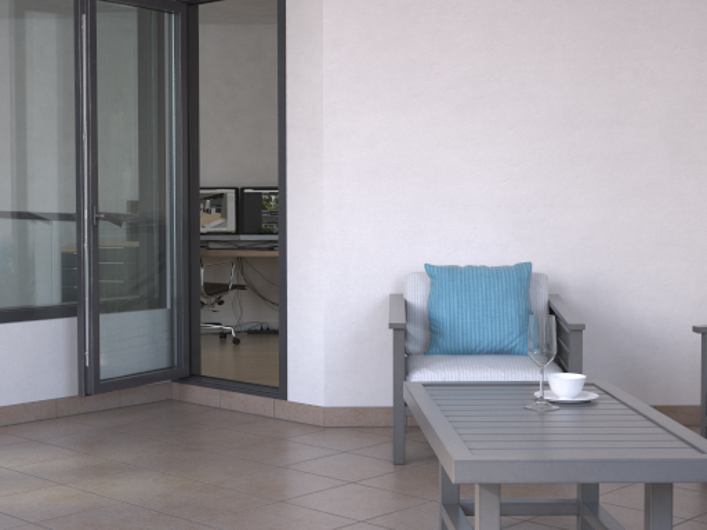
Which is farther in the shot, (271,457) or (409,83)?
(409,83)

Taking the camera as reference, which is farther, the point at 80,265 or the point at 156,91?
the point at 156,91

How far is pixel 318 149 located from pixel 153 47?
1.14 metres

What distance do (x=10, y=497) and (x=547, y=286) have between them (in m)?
2.58

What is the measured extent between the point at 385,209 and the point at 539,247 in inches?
29.9

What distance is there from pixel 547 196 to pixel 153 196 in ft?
6.64

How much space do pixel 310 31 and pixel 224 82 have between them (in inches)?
190

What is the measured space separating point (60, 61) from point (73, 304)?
1.25m

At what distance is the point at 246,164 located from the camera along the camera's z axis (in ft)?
34.9

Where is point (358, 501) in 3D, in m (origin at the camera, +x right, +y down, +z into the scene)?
(0.02, 0.87, 4.52)

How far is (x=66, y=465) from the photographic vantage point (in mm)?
5064

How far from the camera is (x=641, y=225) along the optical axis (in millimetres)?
5957

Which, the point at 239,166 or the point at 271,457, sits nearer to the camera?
the point at 271,457

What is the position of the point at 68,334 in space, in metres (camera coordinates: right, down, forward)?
(-1.45, 0.35, 6.17)

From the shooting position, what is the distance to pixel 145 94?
6.29m

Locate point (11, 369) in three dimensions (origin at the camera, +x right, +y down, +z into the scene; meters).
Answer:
(-1.67, 0.51, 5.93)

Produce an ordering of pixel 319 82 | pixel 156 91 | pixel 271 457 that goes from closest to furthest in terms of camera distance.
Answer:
pixel 271 457 < pixel 319 82 < pixel 156 91

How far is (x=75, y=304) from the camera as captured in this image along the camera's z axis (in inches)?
247

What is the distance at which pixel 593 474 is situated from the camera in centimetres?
307

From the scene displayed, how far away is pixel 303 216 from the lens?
596 cm

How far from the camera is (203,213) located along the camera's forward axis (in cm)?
1051

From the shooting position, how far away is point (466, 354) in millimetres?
5441

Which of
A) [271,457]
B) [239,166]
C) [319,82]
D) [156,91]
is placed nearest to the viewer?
[271,457]
